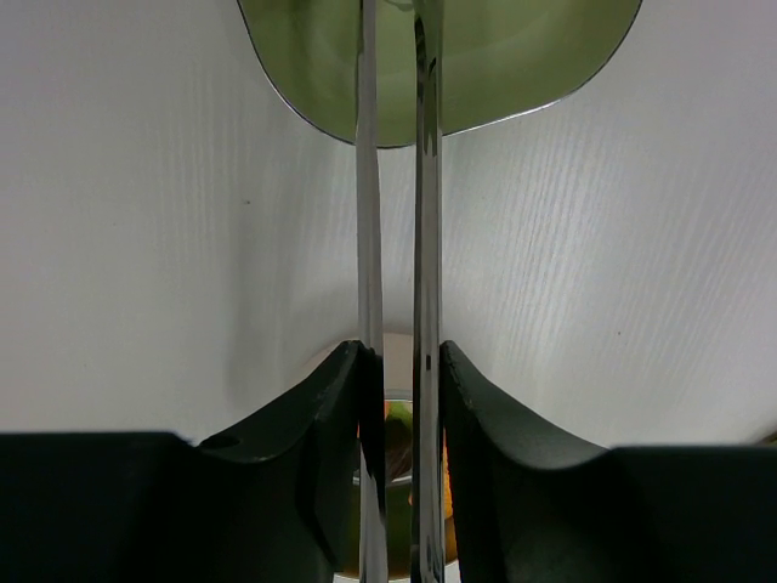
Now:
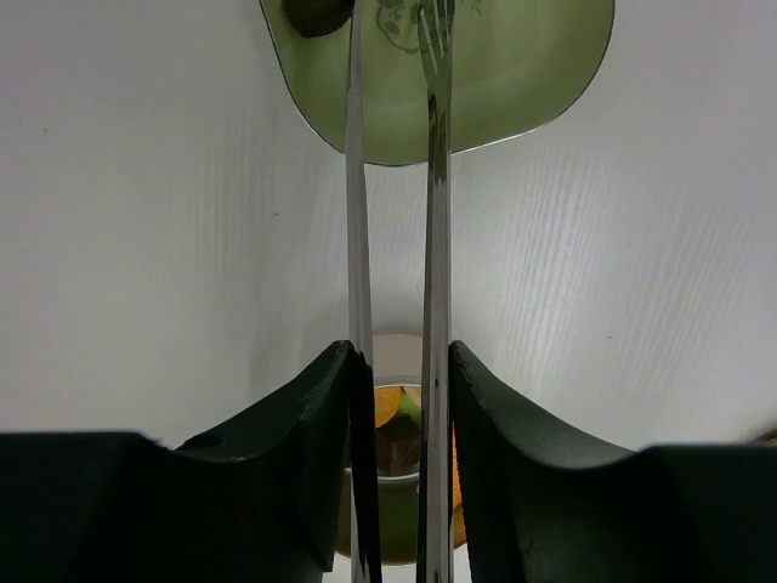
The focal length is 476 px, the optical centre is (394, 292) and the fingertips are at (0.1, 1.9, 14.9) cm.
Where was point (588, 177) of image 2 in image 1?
[601, 159]
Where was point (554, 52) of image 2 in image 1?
[570, 12]
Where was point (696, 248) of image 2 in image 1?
[718, 237]
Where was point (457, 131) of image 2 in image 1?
[452, 104]
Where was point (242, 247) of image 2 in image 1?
[210, 239]
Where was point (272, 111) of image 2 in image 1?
[238, 88]
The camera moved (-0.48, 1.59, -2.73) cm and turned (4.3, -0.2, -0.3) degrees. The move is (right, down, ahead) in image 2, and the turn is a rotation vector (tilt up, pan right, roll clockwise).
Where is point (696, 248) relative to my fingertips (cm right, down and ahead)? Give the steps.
Match in image 1: (718, 237)
Lens distortion: small
Corrected for the turn = (718, 237) rotated by (-4.3, 0.2, 0.3) degrees = (719, 275)
Shift in y = 275 - 248 = 27 px
Pixels from centre = 275 - 292 = -17 px
Depth = (focal length · move down - pixels from centre · move ahead) / shift = (476 · 1.59 - (-17) · (-2.73)) / 27 = (756.84 - 46.41) / 27 = 710.43 / 27 = 26.3 cm
Right of the camera ≈ 16.9 cm
Down from the camera ≈ -2.5 cm
From the fingertips = (right, down, depth) - fingertips = (16.9, -2.5, 26.3) - (0.1, 1.9, 14.9) = (16.8, -4.4, 11.4) cm
Between the fingers? no
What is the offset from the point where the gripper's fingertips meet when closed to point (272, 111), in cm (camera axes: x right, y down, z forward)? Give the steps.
Match in image 1: (238, 88)
Lens distortion: small
Corrected for the turn = (238, 88) rotated by (-4.3, 0.2, 0.3) degrees = (245, 128)
Shift in x = 245 - 272 = -27 px
Pixels from centre = 245 - 394 = -149 px
Depth = (focal length · move right - pixels from centre · move ahead) / shift = (476 · (-0.48) - (-149) · (-2.73)) / (-27) = (-228.48 - 406.77) / (-27) = -635.25 / (-27) = 23.5 cm
Right of the camera = (x - centre x) · depth / focal length = (272 - 394) · 23.5 / 476 = -6.0 cm
Down from the camera = (y - centre y) · depth / focal length = (111 - 292) · 23.5 / 476 = -8.9 cm
From the fingertips = (right, down, depth) - fingertips = (-6.0, -8.9, 23.5) - (0.1, 1.9, 14.9) = (-6.1, -10.8, 8.6) cm
Between the fingers? no
